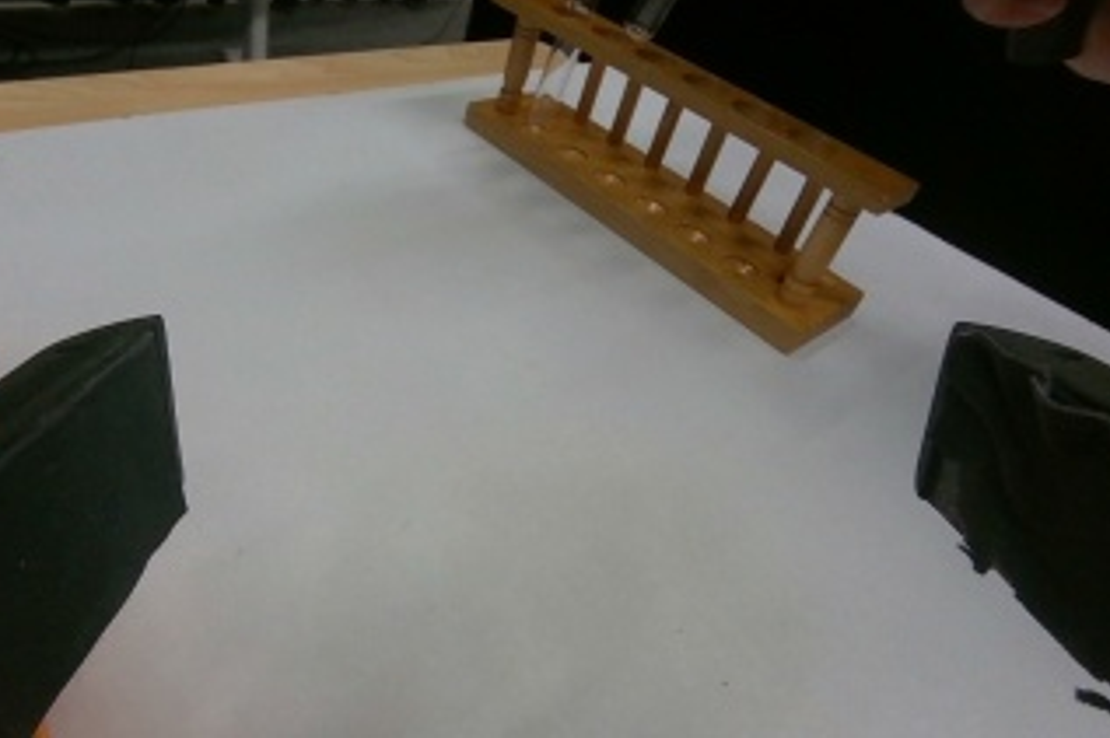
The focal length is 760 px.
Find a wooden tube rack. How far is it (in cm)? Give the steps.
Pixel: (758, 271)
Edges: (628, 238), (713, 77)
Size in the image = √((713 - 628)² + (238 - 77)²) = 182 px
Real size ≈ 8.9 cm
Distance = focal length · real size / size in the image = 760 · 8.9 / 182 = 37.2 cm
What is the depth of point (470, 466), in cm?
26.2
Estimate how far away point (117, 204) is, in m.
0.336
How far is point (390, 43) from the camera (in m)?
2.279
